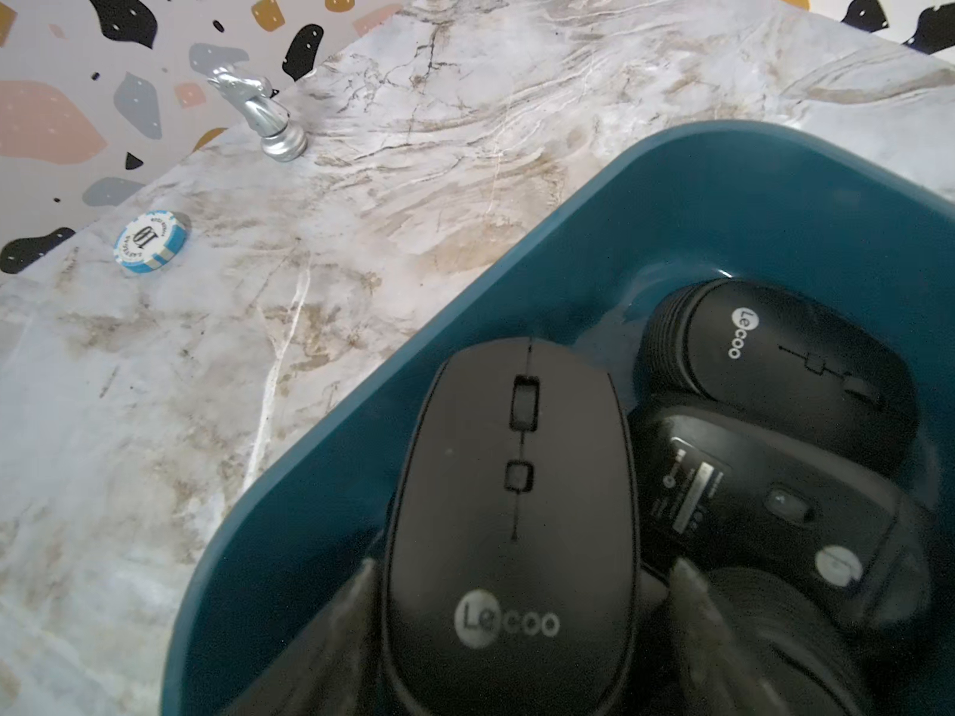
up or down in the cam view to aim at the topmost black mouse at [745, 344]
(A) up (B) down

(A) up

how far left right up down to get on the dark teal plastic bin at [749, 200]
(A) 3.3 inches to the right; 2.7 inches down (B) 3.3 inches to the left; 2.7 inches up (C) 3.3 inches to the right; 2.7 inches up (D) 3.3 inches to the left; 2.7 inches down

(C) 3.3 inches to the right; 2.7 inches up

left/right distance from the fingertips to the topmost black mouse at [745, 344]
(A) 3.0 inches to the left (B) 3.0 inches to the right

(B) 3.0 inches to the right

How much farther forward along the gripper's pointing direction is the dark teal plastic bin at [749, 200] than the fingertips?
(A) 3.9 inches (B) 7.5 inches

(A) 3.9 inches

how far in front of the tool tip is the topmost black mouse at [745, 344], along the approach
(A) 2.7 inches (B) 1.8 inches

(A) 2.7 inches

